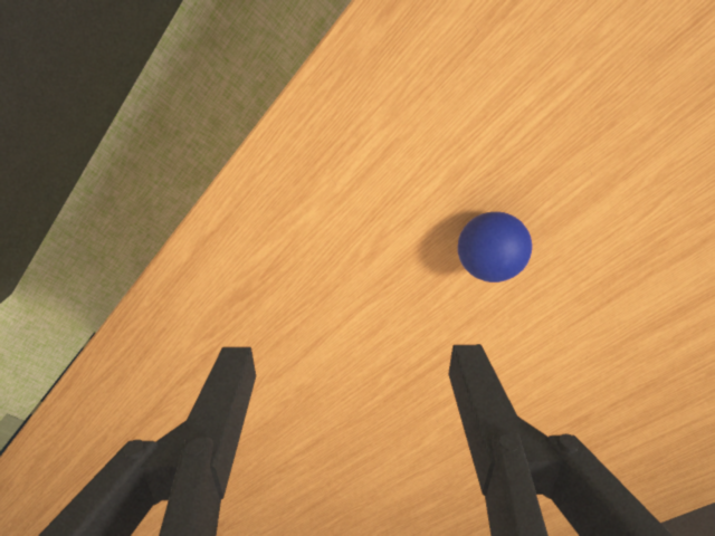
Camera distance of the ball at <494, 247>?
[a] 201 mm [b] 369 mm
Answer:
[b]
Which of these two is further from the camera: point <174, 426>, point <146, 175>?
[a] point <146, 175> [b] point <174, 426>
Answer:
[a]
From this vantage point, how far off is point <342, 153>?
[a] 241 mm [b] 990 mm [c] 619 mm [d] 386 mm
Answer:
[d]
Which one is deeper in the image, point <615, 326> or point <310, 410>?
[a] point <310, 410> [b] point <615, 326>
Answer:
[a]
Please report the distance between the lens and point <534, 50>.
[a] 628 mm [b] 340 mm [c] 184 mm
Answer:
[b]
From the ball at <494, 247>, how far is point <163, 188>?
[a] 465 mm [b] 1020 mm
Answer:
[b]
